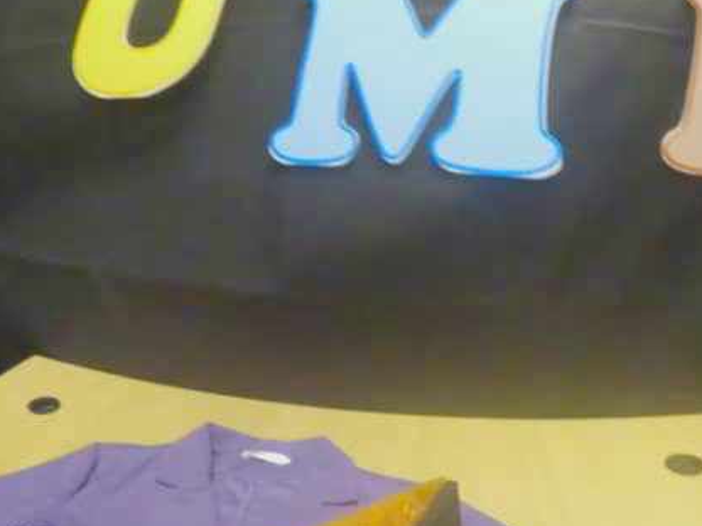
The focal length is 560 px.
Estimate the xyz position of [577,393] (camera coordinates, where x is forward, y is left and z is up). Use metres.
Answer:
(0.649, -0.287, -0.200)

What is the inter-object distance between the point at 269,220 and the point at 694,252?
0.538m

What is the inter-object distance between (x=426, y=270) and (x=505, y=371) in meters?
0.180

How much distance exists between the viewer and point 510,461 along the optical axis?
55.5 cm

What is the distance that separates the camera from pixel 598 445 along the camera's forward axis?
0.566 metres

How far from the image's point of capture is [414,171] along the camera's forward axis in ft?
2.024

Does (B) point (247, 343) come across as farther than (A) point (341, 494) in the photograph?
Yes

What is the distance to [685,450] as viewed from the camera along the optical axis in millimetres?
522

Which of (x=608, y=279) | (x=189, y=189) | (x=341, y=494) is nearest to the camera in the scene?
(x=341, y=494)

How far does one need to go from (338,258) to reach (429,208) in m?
0.131

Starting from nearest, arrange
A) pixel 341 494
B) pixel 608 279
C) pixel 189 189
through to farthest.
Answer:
1. pixel 341 494
2. pixel 608 279
3. pixel 189 189

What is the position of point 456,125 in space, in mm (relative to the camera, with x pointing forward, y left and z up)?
(590, -112, 176)

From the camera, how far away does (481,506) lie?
1.564ft

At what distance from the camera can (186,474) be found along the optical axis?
531mm

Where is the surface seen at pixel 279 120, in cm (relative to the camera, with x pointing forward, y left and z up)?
(65.5, 9.9, 19.2)

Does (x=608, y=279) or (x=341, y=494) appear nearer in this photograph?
(x=341, y=494)

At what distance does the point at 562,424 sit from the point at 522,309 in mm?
184

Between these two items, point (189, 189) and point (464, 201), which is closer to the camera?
point (464, 201)

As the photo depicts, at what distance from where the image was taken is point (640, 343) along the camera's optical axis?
24.21 inches

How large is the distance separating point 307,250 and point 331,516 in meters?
0.346

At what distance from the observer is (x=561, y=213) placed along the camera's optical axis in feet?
1.921

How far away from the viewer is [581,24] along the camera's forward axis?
21.25 inches

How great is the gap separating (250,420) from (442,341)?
27.8 centimetres
